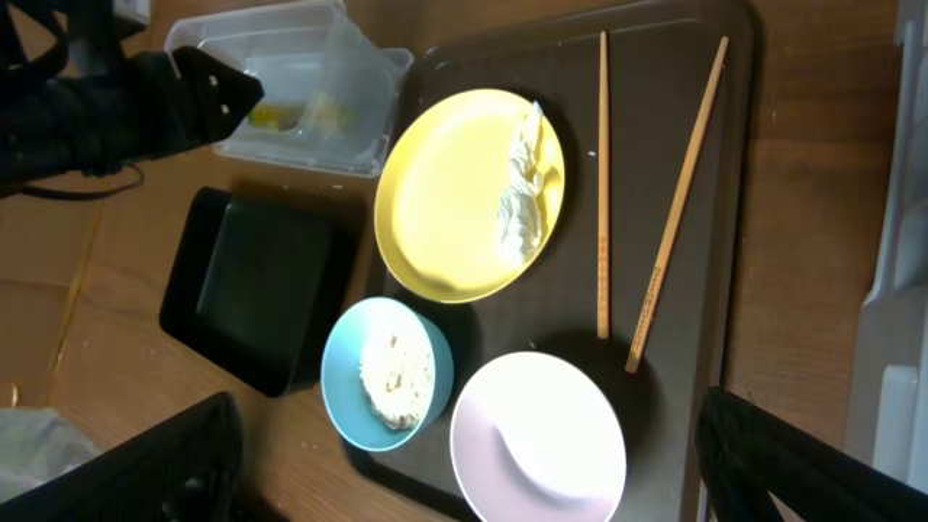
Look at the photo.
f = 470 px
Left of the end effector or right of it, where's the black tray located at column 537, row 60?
Right
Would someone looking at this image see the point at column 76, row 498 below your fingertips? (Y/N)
Y
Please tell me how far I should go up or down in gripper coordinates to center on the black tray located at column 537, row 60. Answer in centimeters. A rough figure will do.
Up: 6 cm
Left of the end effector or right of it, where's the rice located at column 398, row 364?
Left
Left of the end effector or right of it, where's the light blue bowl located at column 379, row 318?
Left
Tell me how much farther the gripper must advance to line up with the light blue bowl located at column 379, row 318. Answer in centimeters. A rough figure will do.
Approximately 28 cm
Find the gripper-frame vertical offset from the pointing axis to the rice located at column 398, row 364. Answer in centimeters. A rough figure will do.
Down: 18 cm
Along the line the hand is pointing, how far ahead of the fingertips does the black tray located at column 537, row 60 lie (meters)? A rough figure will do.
Approximately 0.36 m
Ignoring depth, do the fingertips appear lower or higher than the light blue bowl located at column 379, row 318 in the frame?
Lower
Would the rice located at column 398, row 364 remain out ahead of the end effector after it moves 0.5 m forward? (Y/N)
N
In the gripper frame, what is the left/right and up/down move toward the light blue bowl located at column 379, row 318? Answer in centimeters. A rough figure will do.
Left: 7 cm, down: 14 cm
